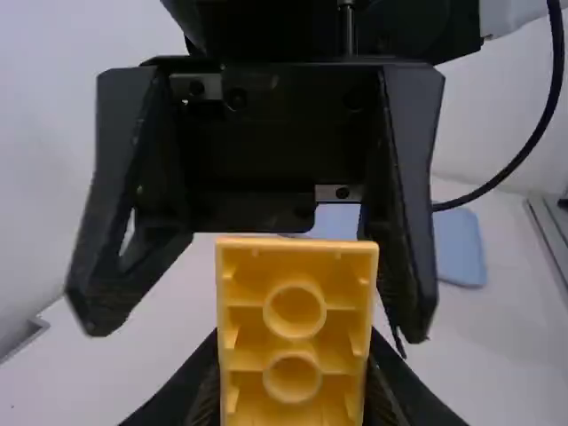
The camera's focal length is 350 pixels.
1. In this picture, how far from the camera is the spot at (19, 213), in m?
0.412
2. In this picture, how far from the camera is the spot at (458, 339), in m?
0.456
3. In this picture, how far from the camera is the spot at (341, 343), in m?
0.073
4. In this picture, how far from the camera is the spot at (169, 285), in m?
0.504
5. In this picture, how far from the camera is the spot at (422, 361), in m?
0.422
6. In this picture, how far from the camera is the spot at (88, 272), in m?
0.065
